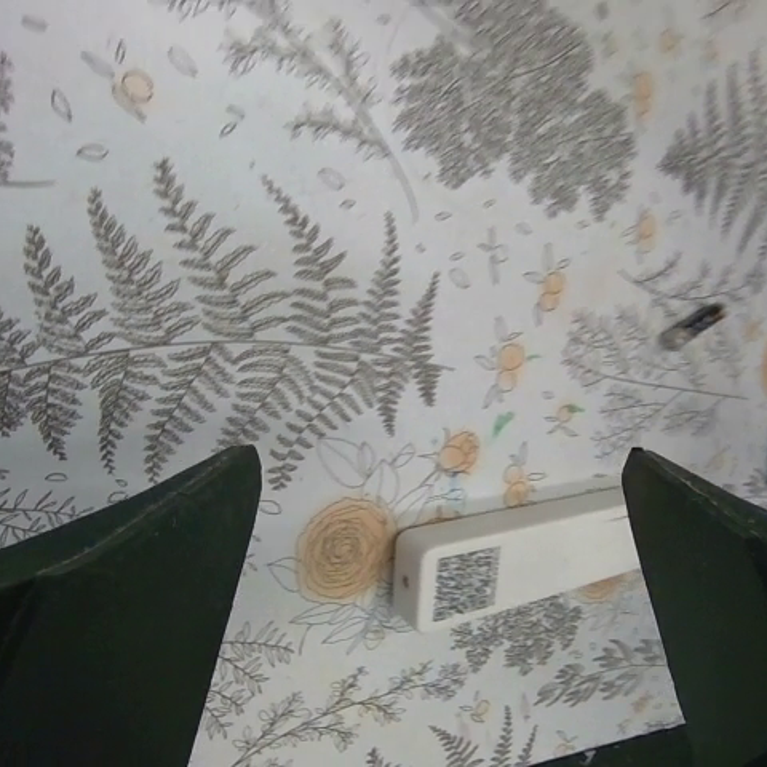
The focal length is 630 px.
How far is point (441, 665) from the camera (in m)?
0.27
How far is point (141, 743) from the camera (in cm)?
9.5
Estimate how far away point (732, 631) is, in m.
0.10
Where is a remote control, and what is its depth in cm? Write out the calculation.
Location: (516, 556)
Opposite edges: (499, 509), (522, 604)
Apparent span = sqrt((522 - 499)^2 + (604 - 509)^2) = 98 px
Physical span: about 3.9 cm
Distance from the camera = focal length * physical span / apparent span = 630 * 3.9 / 98 = 25.1 cm
